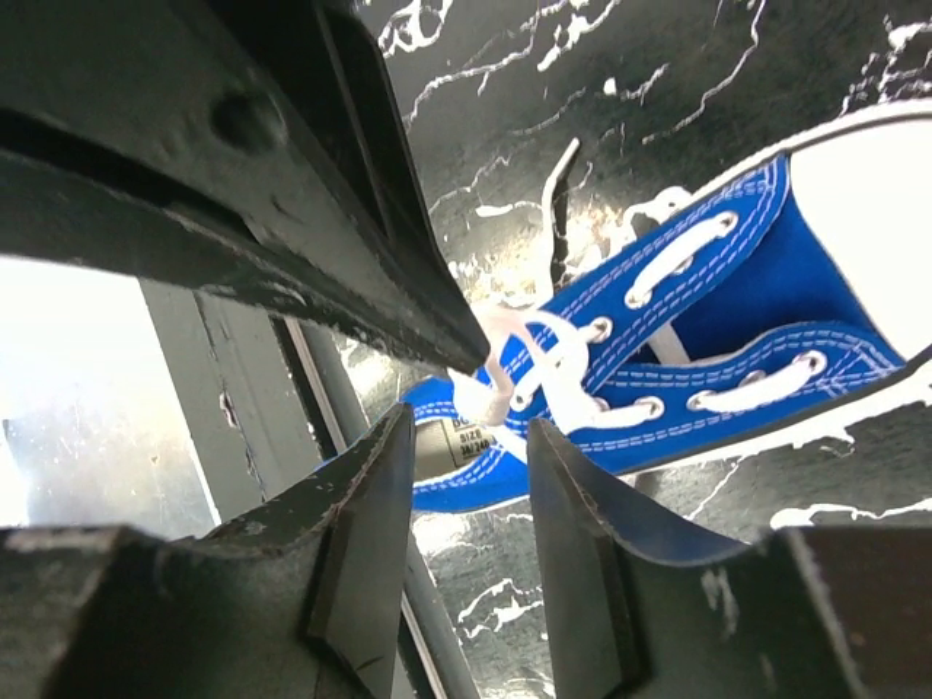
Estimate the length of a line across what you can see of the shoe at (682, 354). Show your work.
Physical span ≈ 10.2 cm
Endpoints: (652, 202), (704, 459)
Apparent span = sqrt((704 - 652)^2 + (459 - 202)^2) = 262 px
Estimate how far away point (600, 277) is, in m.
0.197
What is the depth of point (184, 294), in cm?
40.5
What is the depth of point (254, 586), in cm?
4.6
